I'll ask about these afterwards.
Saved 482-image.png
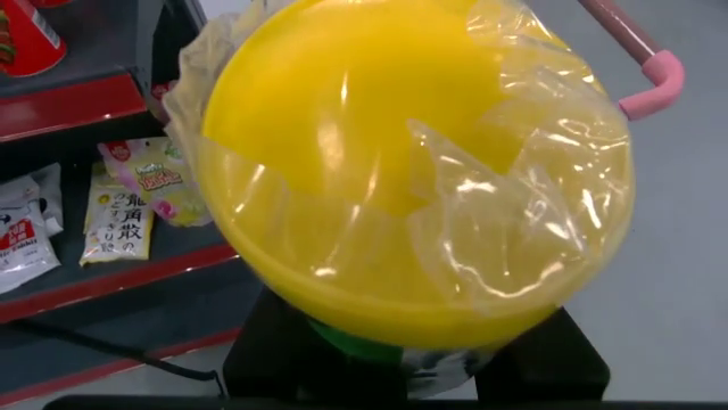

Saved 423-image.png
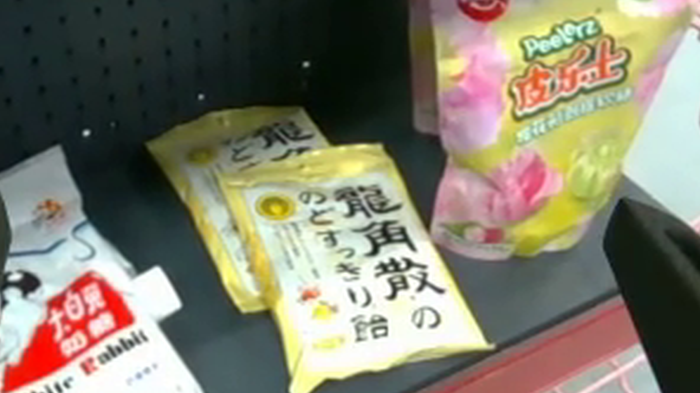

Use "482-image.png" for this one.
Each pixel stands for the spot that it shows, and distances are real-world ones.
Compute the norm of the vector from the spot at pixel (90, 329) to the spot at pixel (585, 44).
approx. 245 cm

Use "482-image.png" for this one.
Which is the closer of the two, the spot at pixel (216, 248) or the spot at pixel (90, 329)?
the spot at pixel (216, 248)

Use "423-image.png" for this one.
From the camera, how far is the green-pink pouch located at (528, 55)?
approx. 49 cm

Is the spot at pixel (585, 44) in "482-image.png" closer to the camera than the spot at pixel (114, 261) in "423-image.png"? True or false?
false

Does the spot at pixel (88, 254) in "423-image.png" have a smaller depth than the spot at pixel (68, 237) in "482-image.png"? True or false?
true

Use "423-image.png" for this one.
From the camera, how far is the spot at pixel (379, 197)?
approx. 56 cm

